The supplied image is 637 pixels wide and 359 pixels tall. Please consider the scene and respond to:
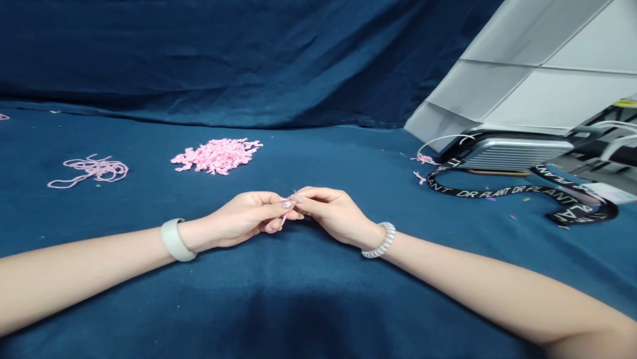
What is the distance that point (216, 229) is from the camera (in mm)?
182

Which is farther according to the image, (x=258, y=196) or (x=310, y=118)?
(x=310, y=118)

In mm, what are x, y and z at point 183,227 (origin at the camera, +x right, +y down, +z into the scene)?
(-143, 67, 175)

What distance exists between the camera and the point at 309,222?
0.283 m

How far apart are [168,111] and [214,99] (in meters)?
0.155

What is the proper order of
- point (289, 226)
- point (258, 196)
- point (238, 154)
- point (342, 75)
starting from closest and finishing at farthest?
point (258, 196) < point (289, 226) < point (238, 154) < point (342, 75)

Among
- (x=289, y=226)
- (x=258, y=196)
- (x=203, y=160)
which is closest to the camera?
(x=258, y=196)

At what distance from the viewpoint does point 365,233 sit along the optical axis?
225mm

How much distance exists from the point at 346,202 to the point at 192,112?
1.944 ft

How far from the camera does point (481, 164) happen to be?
0.501 m

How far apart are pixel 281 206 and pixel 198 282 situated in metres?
0.143

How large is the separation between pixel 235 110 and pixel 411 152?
1.766 feet

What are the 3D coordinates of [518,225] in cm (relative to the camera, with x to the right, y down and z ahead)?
(34.1, 10.8, 38.5)

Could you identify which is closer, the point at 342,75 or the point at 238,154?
the point at 238,154

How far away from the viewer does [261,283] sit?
190 millimetres

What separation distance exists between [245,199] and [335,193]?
11.7 centimetres

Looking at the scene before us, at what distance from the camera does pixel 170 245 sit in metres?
0.163

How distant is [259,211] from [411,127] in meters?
0.709

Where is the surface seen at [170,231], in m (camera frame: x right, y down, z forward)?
(-0.153, 0.071, 0.167)

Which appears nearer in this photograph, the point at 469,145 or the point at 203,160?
the point at 203,160

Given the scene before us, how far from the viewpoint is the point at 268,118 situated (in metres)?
0.543

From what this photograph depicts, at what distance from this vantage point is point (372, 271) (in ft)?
0.793

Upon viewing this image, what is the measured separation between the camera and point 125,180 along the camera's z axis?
0.279 m
